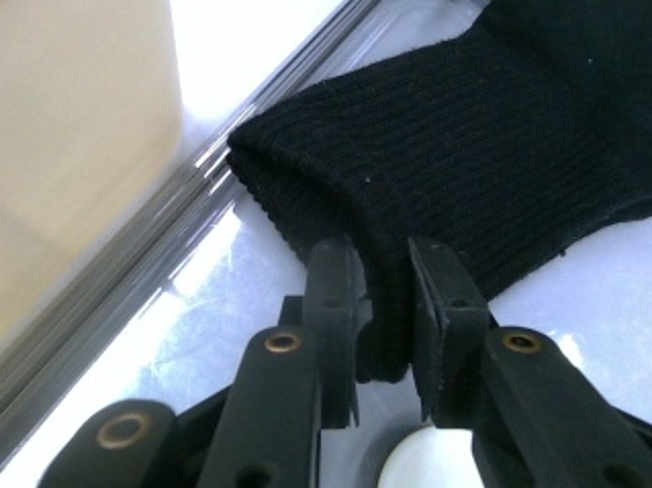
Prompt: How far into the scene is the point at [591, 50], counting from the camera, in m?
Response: That's 0.136 m.

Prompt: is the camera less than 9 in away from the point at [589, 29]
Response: yes

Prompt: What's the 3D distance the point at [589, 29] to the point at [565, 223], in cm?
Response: roughly 7.3 cm

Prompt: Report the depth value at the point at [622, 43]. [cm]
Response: 14.0 cm or so.

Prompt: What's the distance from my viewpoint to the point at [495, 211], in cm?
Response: Estimated at 10.7 cm.

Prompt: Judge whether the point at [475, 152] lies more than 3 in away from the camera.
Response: yes

